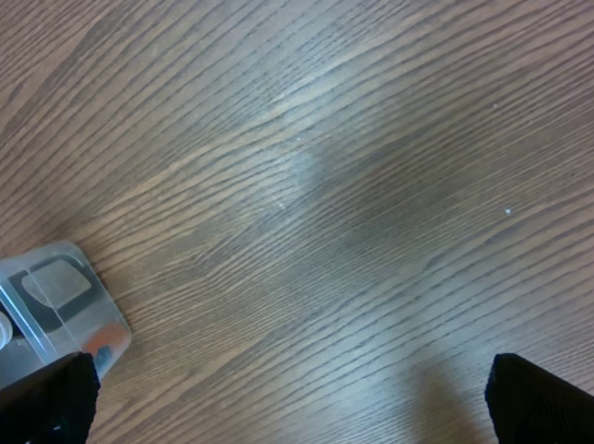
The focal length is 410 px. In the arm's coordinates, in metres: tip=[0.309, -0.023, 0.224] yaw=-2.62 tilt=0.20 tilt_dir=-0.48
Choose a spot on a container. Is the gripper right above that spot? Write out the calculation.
Container: pixel (41, 286)
Spot straight below the gripper: (321, 193)
Offset right in the image: about -0.200 m
Offset up in the image: about -0.061 m
Image right, in the arm's axes = (cos(yaw), sin(yaw)) = (cos(-2.62), sin(-2.62)) = (-0.867, -0.498)
Image up, in the arm's axes = (-sin(yaw), cos(yaw)) = (0.498, -0.867)
Move = offset right * image right + offset up * image up = -0.200 * (-0.867, -0.498) + (-0.061) * (0.498, -0.867) = (0.143, 0.152) m
Goal = tip + move = (0.309, -0.023) + (0.143, 0.152) = (0.452, 0.129) m
Distance to move = sqrt(0.143^2 + 0.152^2) = 0.209 m
Lined up (within 0.02 m)? 0.209 >= 0.02, so no
